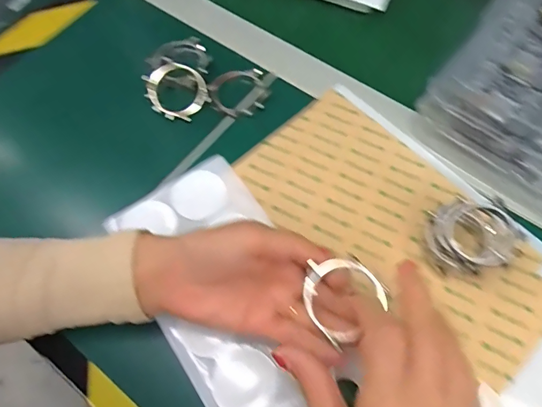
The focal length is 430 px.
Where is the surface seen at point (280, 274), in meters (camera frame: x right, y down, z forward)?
(0.006, 0.045, 0.271)

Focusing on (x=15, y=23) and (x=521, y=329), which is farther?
(x=15, y=23)

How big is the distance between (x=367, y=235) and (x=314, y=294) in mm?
89

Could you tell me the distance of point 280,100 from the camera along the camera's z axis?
392 millimetres

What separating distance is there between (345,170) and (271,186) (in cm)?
6.3

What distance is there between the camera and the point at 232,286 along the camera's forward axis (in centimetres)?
26.8

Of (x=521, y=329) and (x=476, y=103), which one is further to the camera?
(x=476, y=103)

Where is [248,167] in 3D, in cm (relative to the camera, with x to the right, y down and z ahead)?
(-1.9, -3.1, 36.5)

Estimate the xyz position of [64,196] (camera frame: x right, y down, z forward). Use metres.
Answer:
(-0.295, -0.010, 0.608)

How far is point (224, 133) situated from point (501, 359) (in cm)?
27.7

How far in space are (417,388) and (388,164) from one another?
20.7cm

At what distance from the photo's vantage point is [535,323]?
0.994 ft

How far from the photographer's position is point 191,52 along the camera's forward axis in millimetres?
414

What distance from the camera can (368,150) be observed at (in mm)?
369

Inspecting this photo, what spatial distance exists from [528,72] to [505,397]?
26.2cm

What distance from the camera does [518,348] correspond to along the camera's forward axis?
29.7 cm

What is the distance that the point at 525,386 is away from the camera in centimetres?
28.5

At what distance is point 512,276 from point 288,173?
188 mm

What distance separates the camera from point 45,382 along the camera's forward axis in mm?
1046

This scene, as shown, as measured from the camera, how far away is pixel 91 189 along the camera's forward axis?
0.624 metres

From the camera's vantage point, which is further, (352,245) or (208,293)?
(352,245)

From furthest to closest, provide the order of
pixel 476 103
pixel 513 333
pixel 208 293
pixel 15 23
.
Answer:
pixel 15 23 → pixel 476 103 → pixel 513 333 → pixel 208 293

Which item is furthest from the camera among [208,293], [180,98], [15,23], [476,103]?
[15,23]
